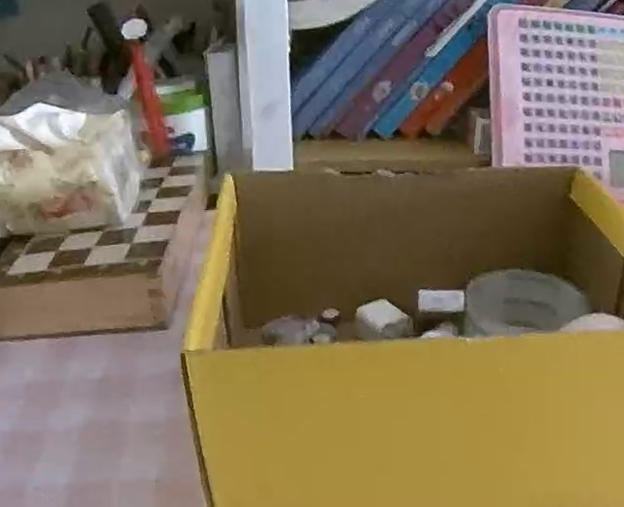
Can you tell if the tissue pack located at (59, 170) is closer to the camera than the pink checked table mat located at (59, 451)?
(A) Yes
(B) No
B
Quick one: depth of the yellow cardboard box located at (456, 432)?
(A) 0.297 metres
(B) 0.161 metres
A
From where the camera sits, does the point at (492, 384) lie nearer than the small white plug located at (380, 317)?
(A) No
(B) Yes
B
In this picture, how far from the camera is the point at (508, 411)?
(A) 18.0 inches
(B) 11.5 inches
B
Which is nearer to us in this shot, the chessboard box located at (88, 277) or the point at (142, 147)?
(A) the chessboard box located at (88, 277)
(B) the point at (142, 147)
A
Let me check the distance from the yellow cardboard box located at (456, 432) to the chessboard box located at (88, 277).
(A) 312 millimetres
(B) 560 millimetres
A
